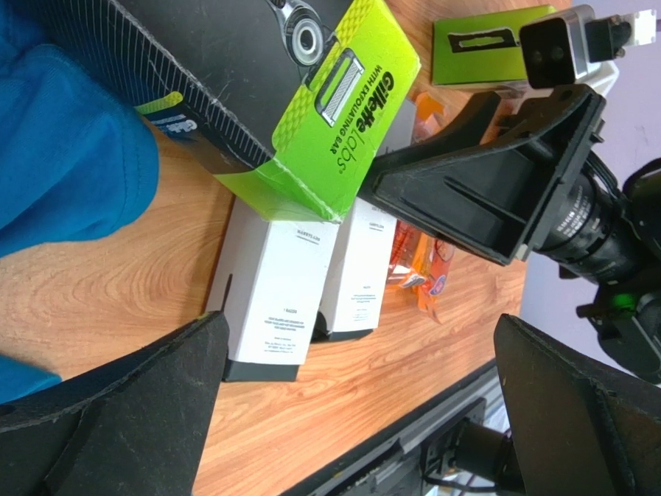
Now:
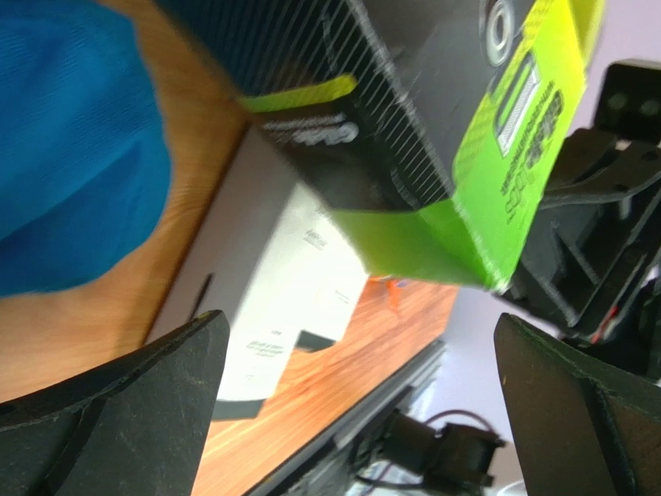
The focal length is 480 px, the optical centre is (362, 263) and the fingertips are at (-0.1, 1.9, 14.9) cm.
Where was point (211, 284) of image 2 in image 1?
[232, 280]
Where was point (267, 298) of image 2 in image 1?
[275, 283]
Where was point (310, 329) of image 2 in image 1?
[326, 316]
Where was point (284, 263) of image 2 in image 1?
[285, 261]
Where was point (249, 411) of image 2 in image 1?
[287, 376]
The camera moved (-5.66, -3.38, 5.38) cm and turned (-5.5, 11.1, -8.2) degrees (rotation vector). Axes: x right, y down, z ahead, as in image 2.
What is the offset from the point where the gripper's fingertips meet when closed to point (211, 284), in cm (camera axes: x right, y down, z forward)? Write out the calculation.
Match in image 1: (232, 280)
Lens distortion: small
Corrected for the turn = (232, 280) rotated by (5.5, -11.1, 8.2) degrees = (127, 206)
Parallax in x = 127 - 211 = -84 px
Pixels from centre = 127 - 362 = -235 px
Depth = (focal length · move right - pixels from centre · move ahead) / parallax = (480 · (-5.66) - (-235) · 5.38) / (-84) = (-2716.8 - (-1264.3)) / (-84) = -1452.5 / (-84) = 17.3 cm
Right of the camera = (x - centre x) · depth / focal length = (211 - 362) · 17.3 / 480 = -5.4 cm
Down from the camera = (y - centre y) · depth / focal length = (284 - 263) · 17.3 / 480 = 0.8 cm
From the fingertips = (right, down, depth) - fingertips = (-5.4, 0.8, 17.3) - (-0.1, 1.9, 14.9) = (-5.3, -1.1, 2.4) cm
Would closing now pinch that exact spot? no
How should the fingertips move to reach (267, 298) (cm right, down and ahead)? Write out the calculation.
Match in image 1: (275, 283)
Lens distortion: small
Corrected for the turn = (275, 283) rotated by (5.5, -11.1, 8.2) degrees = (175, 216)
Parallax in x = 175 - 267 = -92 px
Pixels from centre = 175 - 362 = -187 px
Depth = (focal length · move right - pixels from centre · move ahead) / parallax = (480 · (-5.66) - (-187) · 5.38) / (-92) = (-2716.8 - (-1006.06)) / (-92) = -1710.74 / (-92) = 18.6 cm
Right of the camera = (x - centre x) · depth / focal length = (267 - 362) · 18.6 / 480 = -3.7 cm
Down from the camera = (y - centre y) · depth / focal length = (298 - 263) · 18.6 / 480 = 1.4 cm
From the fingertips = (right, down, depth) - fingertips = (-3.7, 1.4, 18.6) - (-0.1, 1.9, 14.9) = (-3.6, -0.5, 3.7) cm
Would closing now pinch that exact spot? no
